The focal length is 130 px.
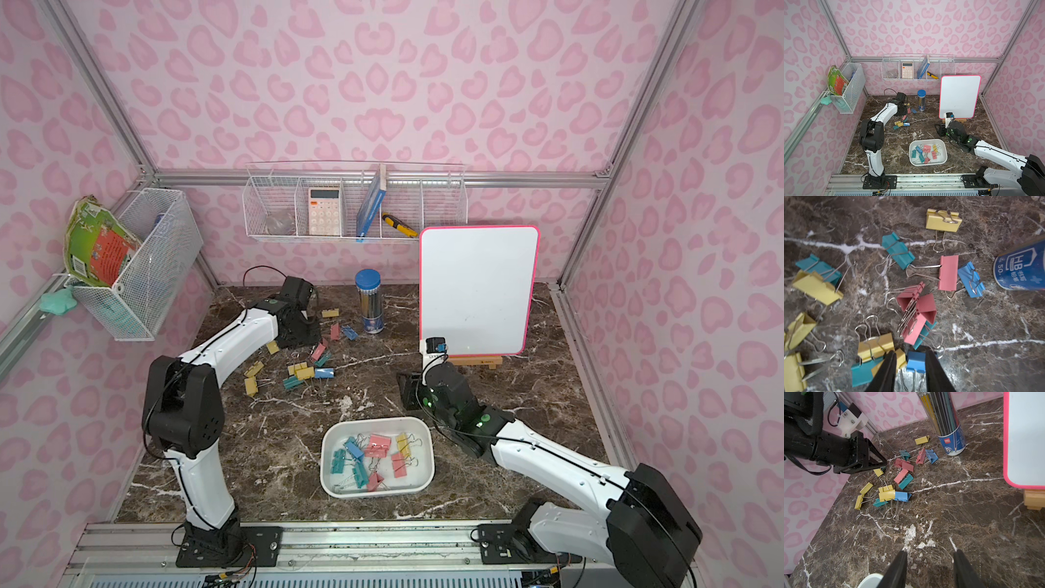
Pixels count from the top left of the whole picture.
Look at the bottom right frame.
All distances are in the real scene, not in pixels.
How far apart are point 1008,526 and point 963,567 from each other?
0.199 metres

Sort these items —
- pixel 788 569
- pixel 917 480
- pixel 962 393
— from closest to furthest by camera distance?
pixel 917 480
pixel 962 393
pixel 788 569

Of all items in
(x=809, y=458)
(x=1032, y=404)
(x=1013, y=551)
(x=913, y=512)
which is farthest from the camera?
(x=913, y=512)

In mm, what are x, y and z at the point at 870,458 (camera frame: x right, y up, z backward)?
(-103, 72, -314)

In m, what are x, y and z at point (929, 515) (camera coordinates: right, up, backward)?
(0.038, -0.058, -0.315)

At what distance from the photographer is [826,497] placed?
64.8 cm

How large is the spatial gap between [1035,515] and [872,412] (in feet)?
2.540

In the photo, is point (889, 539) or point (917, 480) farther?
point (917, 480)

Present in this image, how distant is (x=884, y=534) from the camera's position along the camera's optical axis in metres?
0.367

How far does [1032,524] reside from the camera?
0.194 meters

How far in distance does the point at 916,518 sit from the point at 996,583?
0.199 m

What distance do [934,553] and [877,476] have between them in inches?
14.49

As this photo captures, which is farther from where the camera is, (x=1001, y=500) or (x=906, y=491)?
(x=906, y=491)

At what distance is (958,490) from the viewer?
0.300 meters

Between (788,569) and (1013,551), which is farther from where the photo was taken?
(788,569)

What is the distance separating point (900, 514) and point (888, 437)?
16.58 inches

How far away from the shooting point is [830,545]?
0.487m

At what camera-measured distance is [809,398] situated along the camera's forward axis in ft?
0.671

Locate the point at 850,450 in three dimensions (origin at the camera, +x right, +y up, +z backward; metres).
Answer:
(-0.129, 0.075, -0.269)

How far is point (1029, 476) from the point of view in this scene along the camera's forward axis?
0.167 metres

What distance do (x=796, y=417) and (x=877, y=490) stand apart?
0.294 meters

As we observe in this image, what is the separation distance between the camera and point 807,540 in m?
0.609

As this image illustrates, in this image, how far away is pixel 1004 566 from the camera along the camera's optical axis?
19.3cm
